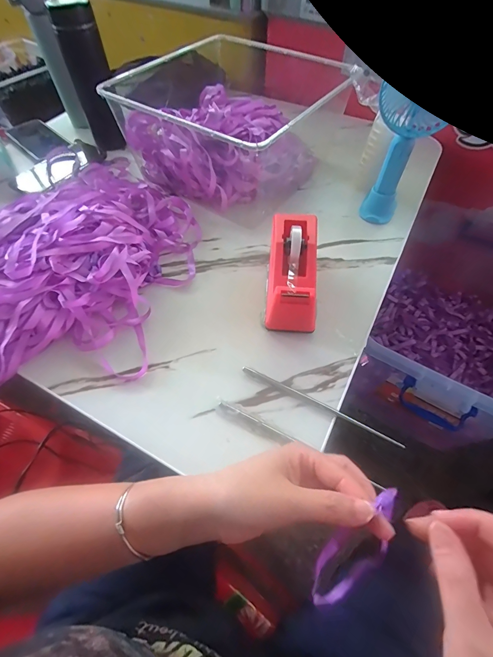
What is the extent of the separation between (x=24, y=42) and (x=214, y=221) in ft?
4.037

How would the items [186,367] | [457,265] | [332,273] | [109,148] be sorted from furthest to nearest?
[457,265], [109,148], [332,273], [186,367]

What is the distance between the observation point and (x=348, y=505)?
20.7 cm

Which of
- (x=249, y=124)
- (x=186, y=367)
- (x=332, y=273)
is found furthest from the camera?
(x=249, y=124)

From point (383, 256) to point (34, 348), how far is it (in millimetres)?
481

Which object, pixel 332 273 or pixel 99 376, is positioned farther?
pixel 332 273

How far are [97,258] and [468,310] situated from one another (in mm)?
790

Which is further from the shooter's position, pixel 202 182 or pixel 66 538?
pixel 202 182

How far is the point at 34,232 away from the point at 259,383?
35.1 centimetres

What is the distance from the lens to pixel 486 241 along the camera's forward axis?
0.728m

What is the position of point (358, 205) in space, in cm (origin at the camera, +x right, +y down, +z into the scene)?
(19.2, -21.2, 55.4)

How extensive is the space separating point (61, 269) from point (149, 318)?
12.0cm

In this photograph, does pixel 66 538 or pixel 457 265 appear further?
pixel 457 265

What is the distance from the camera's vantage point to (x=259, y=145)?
38.3 centimetres

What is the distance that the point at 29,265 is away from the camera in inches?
15.43

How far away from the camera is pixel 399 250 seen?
0.485 metres

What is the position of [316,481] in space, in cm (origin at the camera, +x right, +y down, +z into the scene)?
(5.1, 11.1, 23.5)

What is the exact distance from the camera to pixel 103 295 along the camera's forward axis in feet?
1.332

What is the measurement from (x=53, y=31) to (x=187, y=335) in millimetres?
554

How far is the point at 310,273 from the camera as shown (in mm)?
392

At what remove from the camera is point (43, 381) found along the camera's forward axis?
368mm

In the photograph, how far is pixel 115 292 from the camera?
0.401 meters

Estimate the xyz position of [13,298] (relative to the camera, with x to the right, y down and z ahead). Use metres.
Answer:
(-0.270, -0.034, 0.373)
